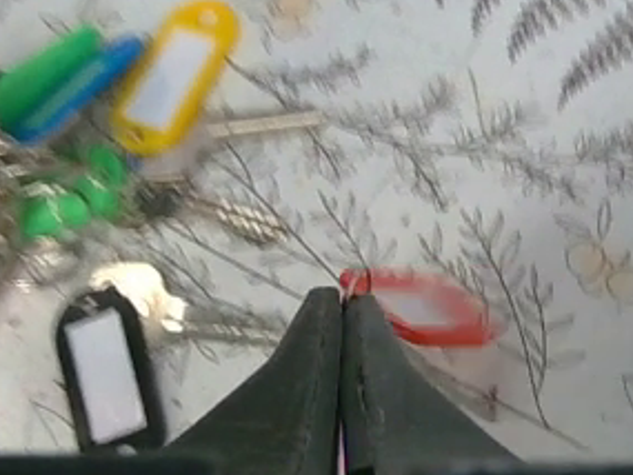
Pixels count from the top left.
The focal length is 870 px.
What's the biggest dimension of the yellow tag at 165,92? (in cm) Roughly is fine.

5cm

